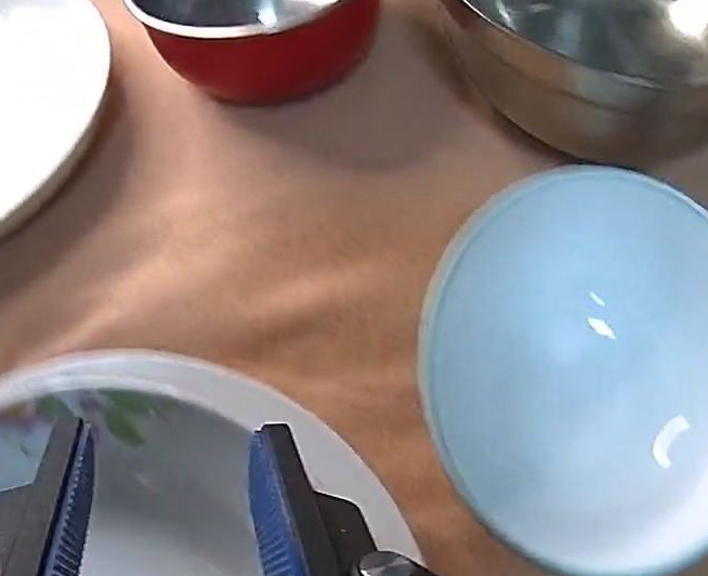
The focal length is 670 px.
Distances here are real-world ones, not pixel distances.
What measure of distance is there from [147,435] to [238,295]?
67mm

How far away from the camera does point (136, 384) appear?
0.187 meters

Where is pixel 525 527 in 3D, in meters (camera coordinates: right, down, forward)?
(0.046, 0.059, 0.158)

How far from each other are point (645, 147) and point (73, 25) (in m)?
0.257

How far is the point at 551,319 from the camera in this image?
0.648 feet

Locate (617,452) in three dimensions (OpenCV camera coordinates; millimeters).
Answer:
(85, 50, 195)

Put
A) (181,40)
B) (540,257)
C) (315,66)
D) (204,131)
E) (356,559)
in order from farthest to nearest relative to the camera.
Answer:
1. (204,131)
2. (315,66)
3. (181,40)
4. (540,257)
5. (356,559)

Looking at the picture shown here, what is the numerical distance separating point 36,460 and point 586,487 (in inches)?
6.83

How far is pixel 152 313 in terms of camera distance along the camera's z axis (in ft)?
0.779

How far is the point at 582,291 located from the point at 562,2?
132 millimetres

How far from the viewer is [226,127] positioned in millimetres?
274

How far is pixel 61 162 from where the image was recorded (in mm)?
238

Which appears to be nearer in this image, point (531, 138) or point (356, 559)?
point (356, 559)

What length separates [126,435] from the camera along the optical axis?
19.0 centimetres

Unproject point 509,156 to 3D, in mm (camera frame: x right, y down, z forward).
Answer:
(63, -50, 258)

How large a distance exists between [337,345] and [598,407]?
91mm

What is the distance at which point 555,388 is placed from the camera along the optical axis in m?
0.204

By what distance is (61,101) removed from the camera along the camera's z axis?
0.899 feet

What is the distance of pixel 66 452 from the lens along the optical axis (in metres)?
0.098

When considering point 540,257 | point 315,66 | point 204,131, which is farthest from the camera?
point 204,131

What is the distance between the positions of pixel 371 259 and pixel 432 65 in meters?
0.099

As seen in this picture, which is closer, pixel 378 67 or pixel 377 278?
pixel 377 278

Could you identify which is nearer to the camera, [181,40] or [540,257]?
[540,257]
